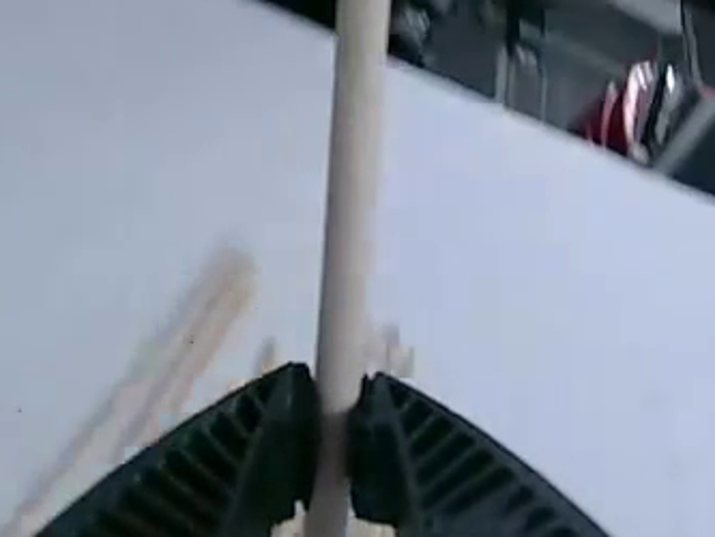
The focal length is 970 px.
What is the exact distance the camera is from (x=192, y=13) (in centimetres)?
46.7

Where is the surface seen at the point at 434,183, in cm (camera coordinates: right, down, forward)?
(3.6, -4.0, 45.5)

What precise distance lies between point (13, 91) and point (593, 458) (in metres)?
0.282

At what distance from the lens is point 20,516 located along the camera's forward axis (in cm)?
30.9

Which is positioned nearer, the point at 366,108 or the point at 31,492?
the point at 366,108

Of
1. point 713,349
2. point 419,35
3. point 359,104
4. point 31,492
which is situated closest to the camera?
point 359,104

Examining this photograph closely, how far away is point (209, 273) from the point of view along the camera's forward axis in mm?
383

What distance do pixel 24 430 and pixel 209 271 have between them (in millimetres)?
94

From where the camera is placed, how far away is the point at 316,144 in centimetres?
44.4

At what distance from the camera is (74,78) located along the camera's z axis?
1.373 ft

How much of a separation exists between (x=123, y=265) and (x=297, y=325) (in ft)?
0.233

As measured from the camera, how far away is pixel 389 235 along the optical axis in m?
0.428

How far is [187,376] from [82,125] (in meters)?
0.123

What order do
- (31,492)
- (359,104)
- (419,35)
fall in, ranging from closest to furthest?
(359,104), (31,492), (419,35)

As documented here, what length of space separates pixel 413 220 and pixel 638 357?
117 millimetres

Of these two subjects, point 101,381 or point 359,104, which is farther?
point 101,381

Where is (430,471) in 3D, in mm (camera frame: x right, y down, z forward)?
(8, 23, 111)

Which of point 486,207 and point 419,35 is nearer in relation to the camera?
point 486,207

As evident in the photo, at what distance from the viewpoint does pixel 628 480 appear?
1.300 feet

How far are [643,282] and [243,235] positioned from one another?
19.5cm

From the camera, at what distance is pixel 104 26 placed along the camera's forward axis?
442mm

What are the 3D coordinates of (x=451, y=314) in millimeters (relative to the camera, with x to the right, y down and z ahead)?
(40, 20, 415)

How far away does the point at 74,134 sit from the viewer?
0.401 meters
